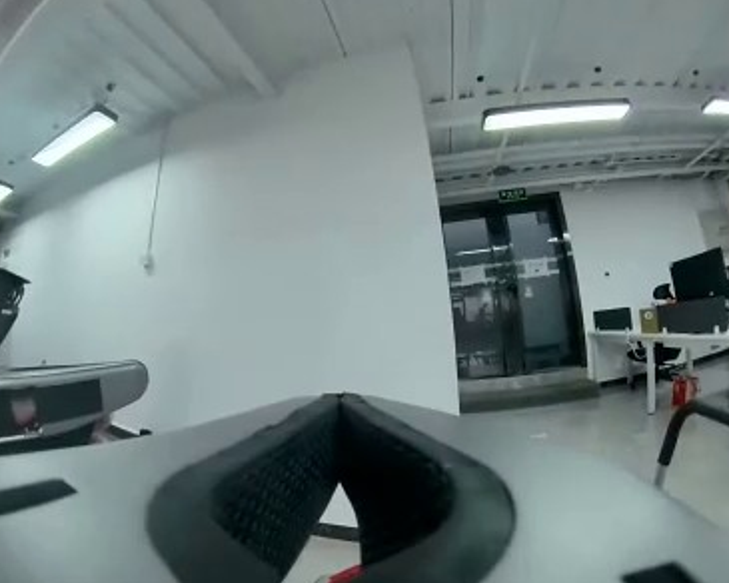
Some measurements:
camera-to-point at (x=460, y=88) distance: 2.00 m
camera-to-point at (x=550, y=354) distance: 3.50 m
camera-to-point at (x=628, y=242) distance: 3.26 m
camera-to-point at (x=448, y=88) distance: 2.00 m
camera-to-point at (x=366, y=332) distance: 1.42 m
